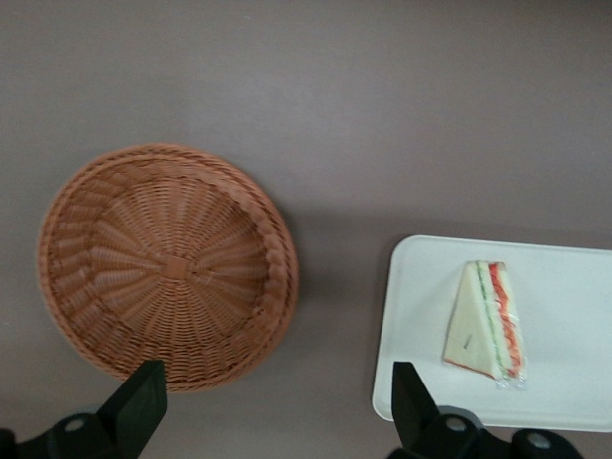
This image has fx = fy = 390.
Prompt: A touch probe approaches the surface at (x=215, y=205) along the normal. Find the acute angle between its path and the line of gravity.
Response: 1 degree

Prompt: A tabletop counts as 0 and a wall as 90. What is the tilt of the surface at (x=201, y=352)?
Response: 52 degrees

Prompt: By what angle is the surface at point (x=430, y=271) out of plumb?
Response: 89 degrees

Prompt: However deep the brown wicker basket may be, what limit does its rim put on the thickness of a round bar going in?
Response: 10.8 inches

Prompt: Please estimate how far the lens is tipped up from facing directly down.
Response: 11 degrees

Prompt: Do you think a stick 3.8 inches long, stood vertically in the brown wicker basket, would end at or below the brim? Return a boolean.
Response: false

